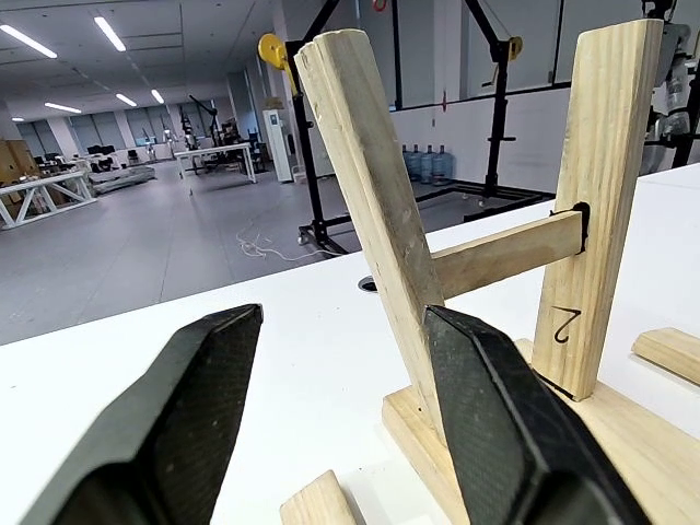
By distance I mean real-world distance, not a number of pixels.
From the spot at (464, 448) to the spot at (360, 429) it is 19 centimetres.
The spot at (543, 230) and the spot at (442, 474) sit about 15 centimetres from each other.
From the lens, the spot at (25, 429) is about 29 centimetres away.
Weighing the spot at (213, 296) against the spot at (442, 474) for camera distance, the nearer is the spot at (442, 474).
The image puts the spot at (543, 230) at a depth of 19 centimetres.
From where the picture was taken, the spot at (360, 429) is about 25 centimetres away.
